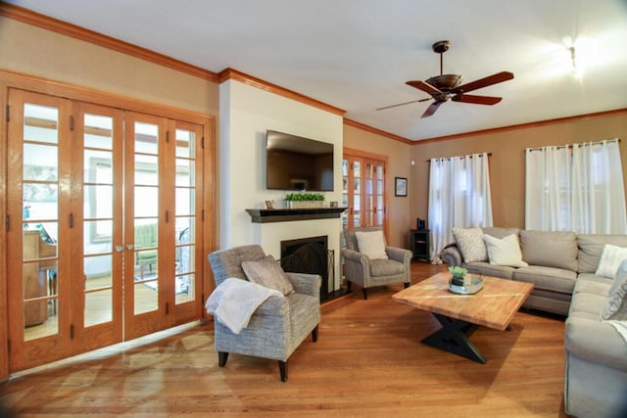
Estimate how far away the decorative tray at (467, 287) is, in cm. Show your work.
Edges: (448, 289), (483, 281)
Real span: about 34.0 cm
Span in the image = sqrt((483 - 448)^2 + (289 - 281)^2) = 36 px
Focal length: about 290 px
Depth = focal length * real span / span in the image = 290 * 34.0 / 36 = 273.9 cm
